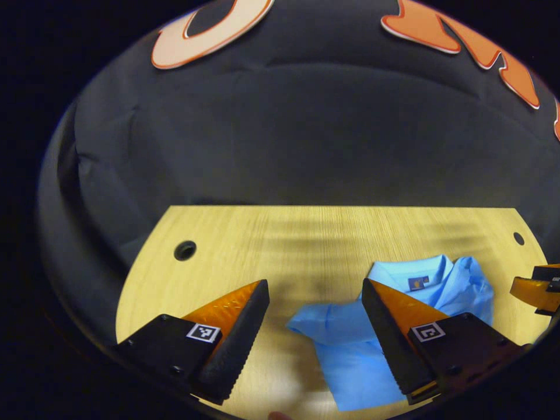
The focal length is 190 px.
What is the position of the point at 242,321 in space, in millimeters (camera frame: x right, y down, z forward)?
(-24, 69, 85)

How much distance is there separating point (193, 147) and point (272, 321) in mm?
401

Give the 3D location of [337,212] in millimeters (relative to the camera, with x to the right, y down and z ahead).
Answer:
(130, 5, 408)

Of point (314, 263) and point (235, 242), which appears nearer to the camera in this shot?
point (314, 263)

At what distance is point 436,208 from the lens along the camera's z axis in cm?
35.8

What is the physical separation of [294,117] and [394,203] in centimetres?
31.2

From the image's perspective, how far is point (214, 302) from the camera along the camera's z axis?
104 mm

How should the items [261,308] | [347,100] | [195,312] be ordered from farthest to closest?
[347,100], [261,308], [195,312]

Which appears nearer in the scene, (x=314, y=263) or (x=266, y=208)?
(x=314, y=263)

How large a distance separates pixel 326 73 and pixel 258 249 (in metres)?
0.382

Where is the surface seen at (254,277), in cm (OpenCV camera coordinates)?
(-4.9, 13.6, 31.1)

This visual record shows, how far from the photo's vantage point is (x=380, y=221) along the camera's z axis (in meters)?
0.366

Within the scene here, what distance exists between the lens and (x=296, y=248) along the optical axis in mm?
354

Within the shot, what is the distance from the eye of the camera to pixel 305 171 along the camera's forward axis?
36.1cm

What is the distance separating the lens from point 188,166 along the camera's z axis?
391 mm

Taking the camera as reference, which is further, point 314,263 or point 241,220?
point 241,220

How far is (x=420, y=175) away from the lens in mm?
304

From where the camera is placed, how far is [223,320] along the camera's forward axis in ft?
0.274

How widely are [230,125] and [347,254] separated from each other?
352 mm

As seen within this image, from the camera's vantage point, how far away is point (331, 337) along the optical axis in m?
0.204

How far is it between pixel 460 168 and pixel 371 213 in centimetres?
25.5

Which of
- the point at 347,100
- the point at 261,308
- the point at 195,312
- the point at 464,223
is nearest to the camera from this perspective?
the point at 195,312

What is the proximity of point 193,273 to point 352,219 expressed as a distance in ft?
1.179
